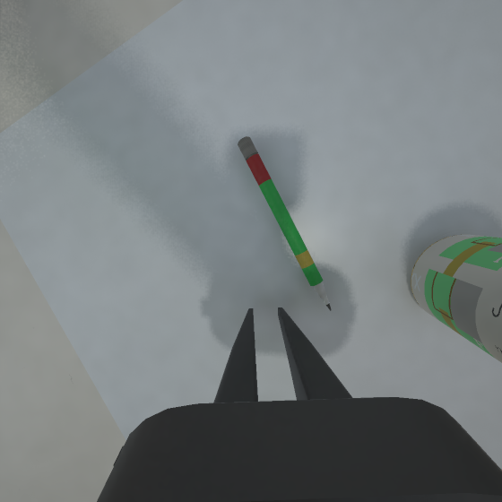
Query: Move the end effector until it points at the pen @ column 282, row 217 — how far in each direction, sideways and vertical?
1: right by 1 centimeter and up by 6 centimeters
2: right by 1 centimeter and down by 6 centimeters
Result: 1
Query: If we only count the gripper's forward direction, how far is the point at column 186, row 29 from the fingertips? Use centimeters. No need to be exact.
Result: 3 centimeters
Query: Is my hand nearer to the point at column 360, row 130 or to the point at column 65, row 458?
1: the point at column 65, row 458
2: the point at column 360, row 130
Result: 2
Query: sideways and vertical correction to aim the gripper at the point at column 186, row 29?
1: right by 5 centimeters and down by 17 centimeters
2: left by 5 centimeters and up by 17 centimeters
3: right by 5 centimeters and up by 17 centimeters
4: left by 5 centimeters and down by 17 centimeters
Result: 2
